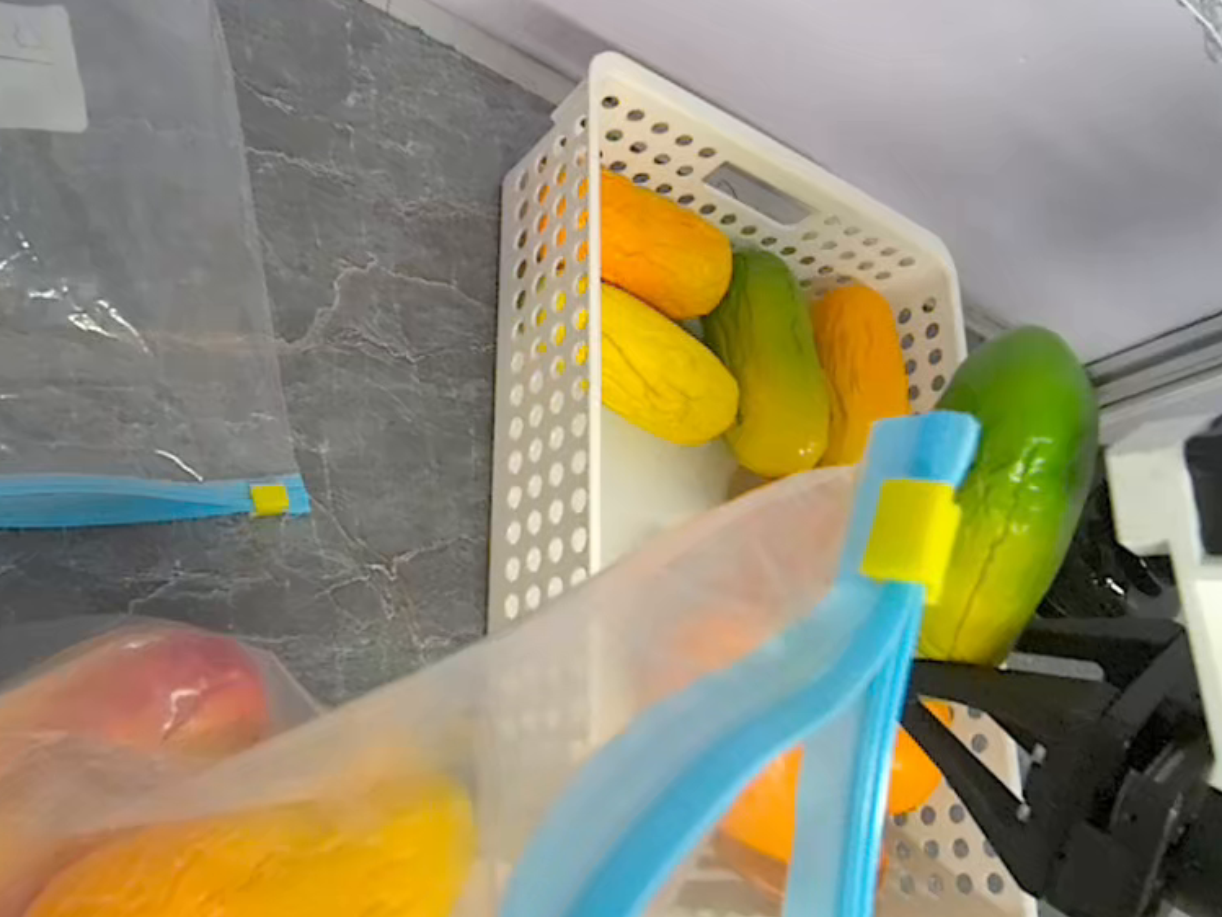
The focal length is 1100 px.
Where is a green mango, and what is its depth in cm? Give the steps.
Pixel: (1020, 387)
Edges: (999, 659), (1026, 328)
Apparent span = √((1026 − 999)² + (659 − 328)²) = 332 px
Physical span ≈ 9.3 cm
Depth = focal length × physical span ÷ apparent span = 1100 × 9.3 ÷ 332 = 30.8 cm
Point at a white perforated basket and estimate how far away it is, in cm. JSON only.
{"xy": [552, 544], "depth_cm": 42.6}
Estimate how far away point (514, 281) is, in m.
0.499
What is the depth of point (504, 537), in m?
0.459
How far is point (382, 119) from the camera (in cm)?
50.5
